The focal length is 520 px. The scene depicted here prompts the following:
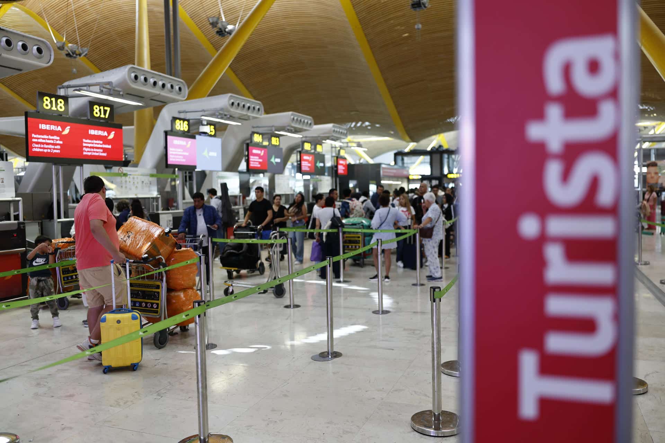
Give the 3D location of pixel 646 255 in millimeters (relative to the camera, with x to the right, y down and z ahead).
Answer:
(7371, 809, 12297)

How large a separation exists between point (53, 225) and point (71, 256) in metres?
2.42

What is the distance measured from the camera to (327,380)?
4.49 m

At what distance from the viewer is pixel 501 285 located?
96 cm

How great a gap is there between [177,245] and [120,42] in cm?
2304

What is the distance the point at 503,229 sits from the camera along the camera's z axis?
95 cm

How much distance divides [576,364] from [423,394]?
135 inches

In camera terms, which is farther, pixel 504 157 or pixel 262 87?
pixel 262 87

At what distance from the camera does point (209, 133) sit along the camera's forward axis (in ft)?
47.3

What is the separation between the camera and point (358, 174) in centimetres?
2922

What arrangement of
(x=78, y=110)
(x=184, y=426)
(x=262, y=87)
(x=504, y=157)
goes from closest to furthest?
1. (x=504, y=157)
2. (x=184, y=426)
3. (x=78, y=110)
4. (x=262, y=87)

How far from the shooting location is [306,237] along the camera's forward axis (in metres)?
17.5

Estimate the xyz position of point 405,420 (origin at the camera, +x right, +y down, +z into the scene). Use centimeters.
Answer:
(51, 139, 367)

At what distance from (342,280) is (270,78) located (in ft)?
69.8

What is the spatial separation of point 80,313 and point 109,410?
392cm

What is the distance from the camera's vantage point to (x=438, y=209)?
916cm

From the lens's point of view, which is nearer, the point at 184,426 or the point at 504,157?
the point at 504,157

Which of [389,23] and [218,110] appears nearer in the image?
[218,110]

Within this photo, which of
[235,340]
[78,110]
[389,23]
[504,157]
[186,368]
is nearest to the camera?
[504,157]

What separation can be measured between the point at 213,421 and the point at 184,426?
0.20 m

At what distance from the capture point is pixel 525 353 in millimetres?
955

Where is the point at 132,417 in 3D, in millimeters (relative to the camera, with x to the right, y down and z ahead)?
(-1445, 1417, 3777)

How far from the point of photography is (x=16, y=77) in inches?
1158
